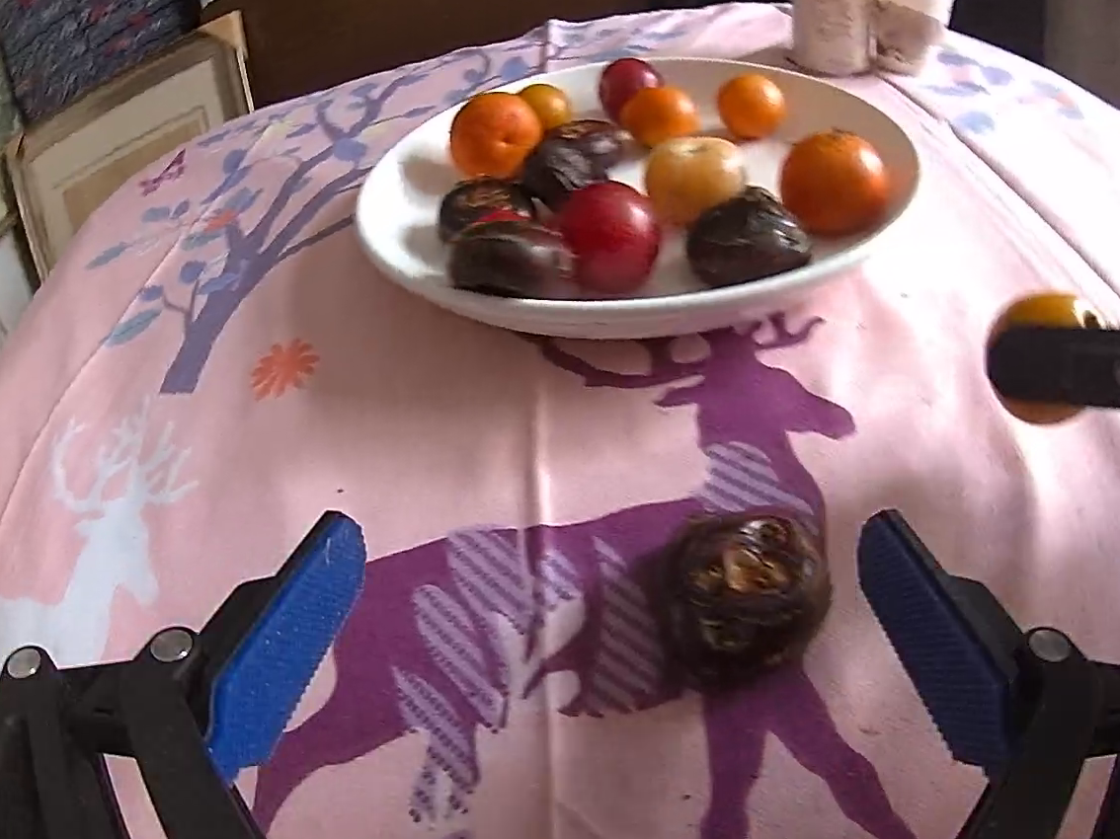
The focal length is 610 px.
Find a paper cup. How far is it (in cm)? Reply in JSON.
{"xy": [912, 0], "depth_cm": 35.9}
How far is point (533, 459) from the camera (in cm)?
18.1
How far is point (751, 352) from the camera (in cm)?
20.4
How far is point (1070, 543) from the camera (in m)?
0.132
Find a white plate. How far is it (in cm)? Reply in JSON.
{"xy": [396, 214], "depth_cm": 26.6}
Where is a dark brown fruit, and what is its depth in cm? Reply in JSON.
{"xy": [742, 241], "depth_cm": 19.9}
